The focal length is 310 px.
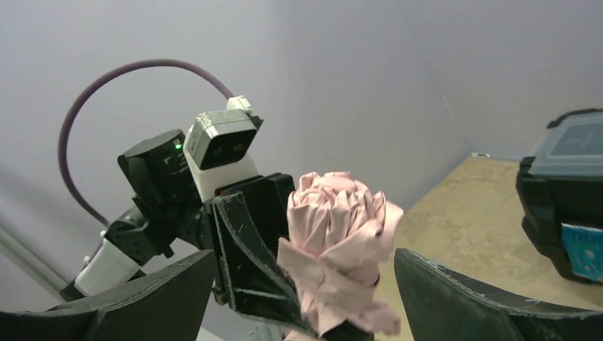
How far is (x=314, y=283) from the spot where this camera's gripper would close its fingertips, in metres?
0.050

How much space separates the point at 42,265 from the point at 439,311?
833 mm

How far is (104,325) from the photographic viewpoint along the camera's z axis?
6.4 cm

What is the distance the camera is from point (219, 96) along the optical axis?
70.9 cm

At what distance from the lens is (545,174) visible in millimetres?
404

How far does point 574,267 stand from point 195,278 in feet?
1.669

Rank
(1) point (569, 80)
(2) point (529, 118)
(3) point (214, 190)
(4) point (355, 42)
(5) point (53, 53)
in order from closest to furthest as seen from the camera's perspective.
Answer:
1. (3) point (214, 190)
2. (1) point (569, 80)
3. (5) point (53, 53)
4. (2) point (529, 118)
5. (4) point (355, 42)

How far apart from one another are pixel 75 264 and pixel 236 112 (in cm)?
68.4

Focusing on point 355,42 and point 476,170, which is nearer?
point 355,42

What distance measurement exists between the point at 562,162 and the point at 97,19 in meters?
0.848

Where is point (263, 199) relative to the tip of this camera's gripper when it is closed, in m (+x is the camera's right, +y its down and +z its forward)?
(-0.033, -0.015, 0.105)

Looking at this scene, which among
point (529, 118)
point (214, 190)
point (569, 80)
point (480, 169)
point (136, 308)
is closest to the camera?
point (136, 308)

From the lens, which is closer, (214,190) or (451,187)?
(214,190)

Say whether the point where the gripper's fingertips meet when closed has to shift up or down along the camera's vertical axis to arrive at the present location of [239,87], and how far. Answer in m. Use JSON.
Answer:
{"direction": "up", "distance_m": 0.239}

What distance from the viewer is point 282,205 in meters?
0.256

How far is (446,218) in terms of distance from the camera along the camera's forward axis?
76.0cm

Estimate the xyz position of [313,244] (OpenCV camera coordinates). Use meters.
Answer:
(0.004, 0.040, 0.177)

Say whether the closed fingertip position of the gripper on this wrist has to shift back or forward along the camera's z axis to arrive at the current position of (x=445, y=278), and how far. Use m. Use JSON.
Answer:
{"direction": "back", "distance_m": 0.050}

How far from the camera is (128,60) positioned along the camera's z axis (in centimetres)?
64.7

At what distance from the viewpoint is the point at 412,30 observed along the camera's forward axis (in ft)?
2.676

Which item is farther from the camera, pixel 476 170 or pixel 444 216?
pixel 476 170

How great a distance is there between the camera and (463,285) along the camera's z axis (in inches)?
3.56

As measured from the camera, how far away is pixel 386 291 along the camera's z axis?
684 mm

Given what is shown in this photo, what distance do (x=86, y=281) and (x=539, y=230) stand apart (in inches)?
24.12

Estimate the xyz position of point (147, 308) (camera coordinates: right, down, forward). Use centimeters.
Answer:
(-4.2, 3.6, 8.1)

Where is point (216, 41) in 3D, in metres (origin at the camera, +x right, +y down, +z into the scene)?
(-0.203, -0.300, 0.691)

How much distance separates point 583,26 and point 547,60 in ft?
0.275
